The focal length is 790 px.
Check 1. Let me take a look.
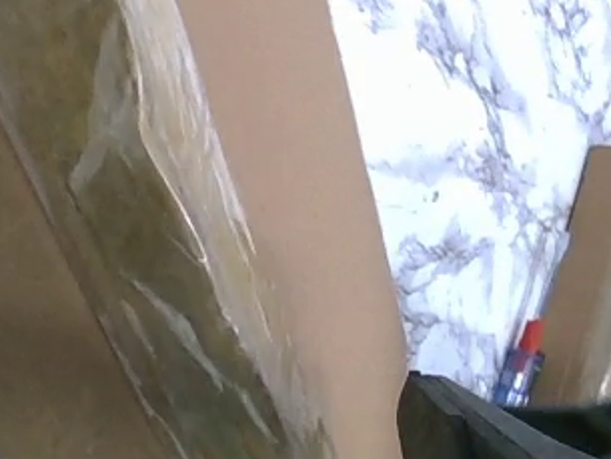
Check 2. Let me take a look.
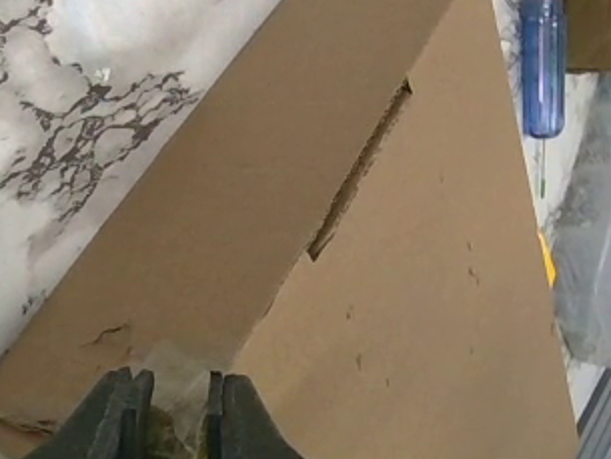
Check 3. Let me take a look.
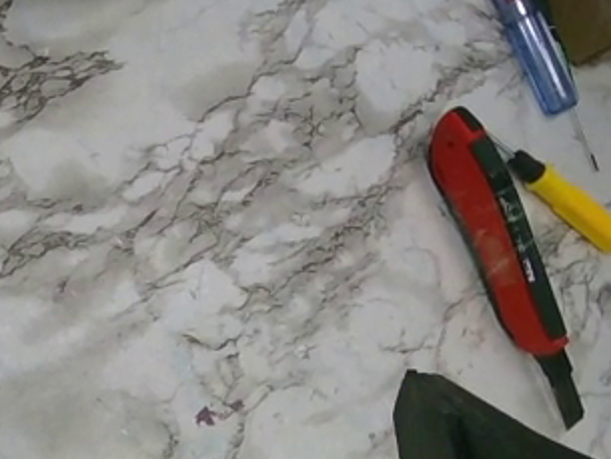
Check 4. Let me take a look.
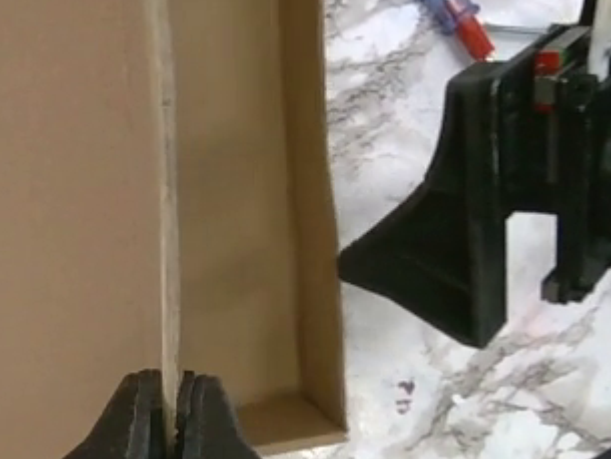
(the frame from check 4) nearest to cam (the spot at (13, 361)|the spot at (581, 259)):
The spot at (13, 361).
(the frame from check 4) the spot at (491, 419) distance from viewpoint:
19 in.
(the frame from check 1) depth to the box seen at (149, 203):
4 in.
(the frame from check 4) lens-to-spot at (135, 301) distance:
6 in.
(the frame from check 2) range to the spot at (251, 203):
7 in.
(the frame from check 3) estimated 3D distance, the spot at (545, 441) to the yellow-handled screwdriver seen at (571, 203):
17 in.
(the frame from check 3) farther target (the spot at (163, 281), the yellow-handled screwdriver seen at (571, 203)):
The yellow-handled screwdriver seen at (571, 203).
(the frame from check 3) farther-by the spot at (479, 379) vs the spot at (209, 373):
4 in.
